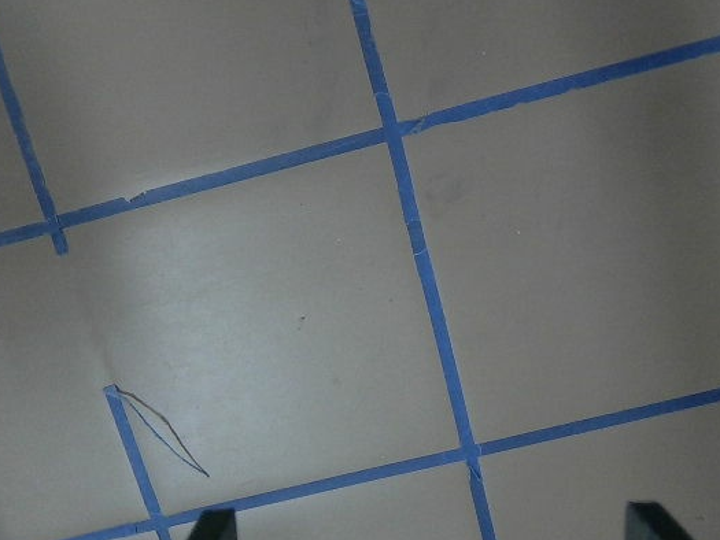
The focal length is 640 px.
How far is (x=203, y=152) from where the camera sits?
1.448 ft

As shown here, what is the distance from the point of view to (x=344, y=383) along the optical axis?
465mm

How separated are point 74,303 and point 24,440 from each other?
0.386 ft

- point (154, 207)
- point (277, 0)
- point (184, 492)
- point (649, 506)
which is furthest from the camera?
point (184, 492)

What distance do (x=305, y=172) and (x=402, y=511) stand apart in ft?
0.87

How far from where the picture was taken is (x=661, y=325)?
446mm

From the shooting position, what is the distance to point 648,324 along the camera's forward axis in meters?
0.45

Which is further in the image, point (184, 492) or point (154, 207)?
point (184, 492)

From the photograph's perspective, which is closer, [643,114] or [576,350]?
[643,114]

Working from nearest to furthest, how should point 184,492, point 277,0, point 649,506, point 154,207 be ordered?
point 649,506
point 277,0
point 154,207
point 184,492

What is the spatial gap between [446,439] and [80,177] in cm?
32.0

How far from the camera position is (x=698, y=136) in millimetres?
423

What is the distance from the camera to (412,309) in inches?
17.83

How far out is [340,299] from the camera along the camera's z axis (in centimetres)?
45.4

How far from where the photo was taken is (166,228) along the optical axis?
0.45 meters

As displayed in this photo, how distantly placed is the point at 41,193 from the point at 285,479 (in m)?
0.27

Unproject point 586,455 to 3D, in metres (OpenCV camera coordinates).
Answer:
(0.168, 0.138, 0.465)

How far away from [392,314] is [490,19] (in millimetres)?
207

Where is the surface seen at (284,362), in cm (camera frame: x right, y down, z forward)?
(-5.5, 6.8, 46.5)

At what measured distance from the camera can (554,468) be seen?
468 millimetres

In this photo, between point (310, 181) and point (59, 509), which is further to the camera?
point (59, 509)

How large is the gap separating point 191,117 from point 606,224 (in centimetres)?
29.2

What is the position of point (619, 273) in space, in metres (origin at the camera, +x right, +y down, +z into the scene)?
(0.181, 0.002, 0.441)
